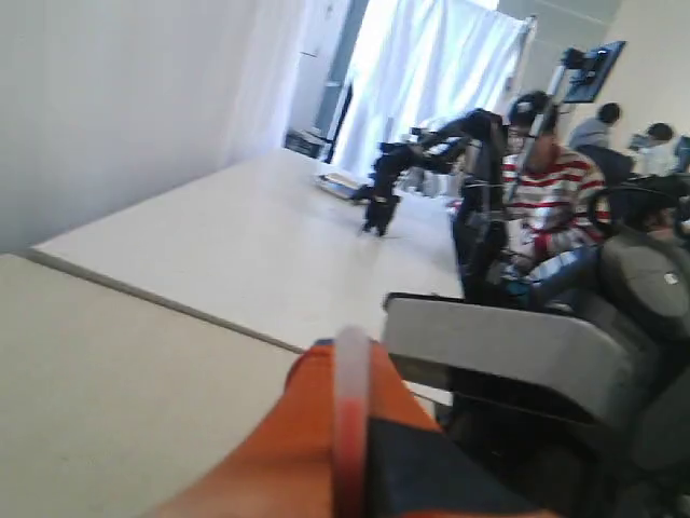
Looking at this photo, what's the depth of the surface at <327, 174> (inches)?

About 80.0 inches from the camera.

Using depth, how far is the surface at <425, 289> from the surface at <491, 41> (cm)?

252.7 centimeters or so.

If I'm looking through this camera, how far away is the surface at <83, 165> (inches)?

About 38.9 inches from the camera.

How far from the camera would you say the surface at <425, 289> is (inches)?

That's 47.6 inches.

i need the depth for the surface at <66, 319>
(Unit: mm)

Somewhere near 699 millimeters.

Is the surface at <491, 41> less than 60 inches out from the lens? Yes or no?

no

